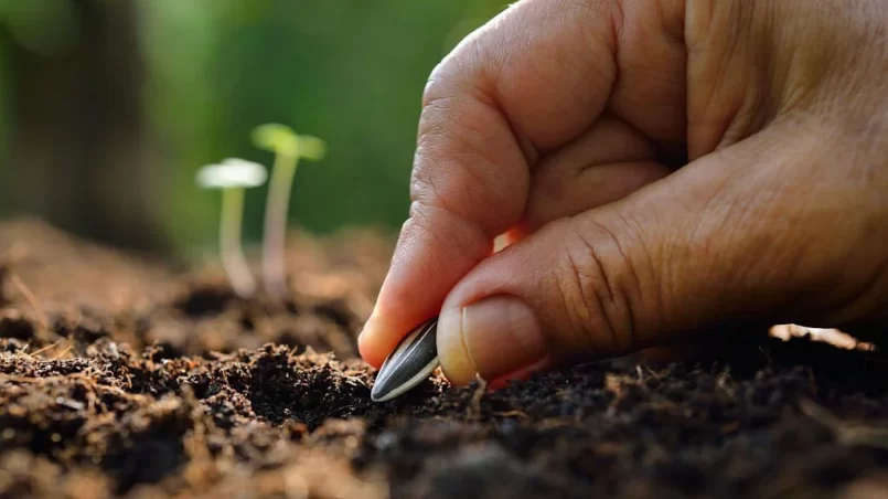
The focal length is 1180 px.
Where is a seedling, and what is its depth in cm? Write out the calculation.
Location: (281, 194)
Opposite edges: (273, 298), (288, 128)
Size in the image = √((288 − 273)² + (298 − 128)²) = 171 px
Real size ≈ 4.2 cm
Distance = focal length × real size / size in the image = 1180 × 4.2 / 171 = 29.0 cm
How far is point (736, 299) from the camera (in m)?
0.16
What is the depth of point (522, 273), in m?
0.17
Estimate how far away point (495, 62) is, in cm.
18.5
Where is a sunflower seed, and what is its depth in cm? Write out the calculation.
Location: (408, 363)
Opposite edges: (376, 401), (437, 318)
Size in the image = √((437 − 376)² + (401 − 318)²) = 103 px
Real size ≈ 1.5 cm
Distance = focal length × real size / size in the image = 1180 × 1.5 / 103 = 17.2 cm
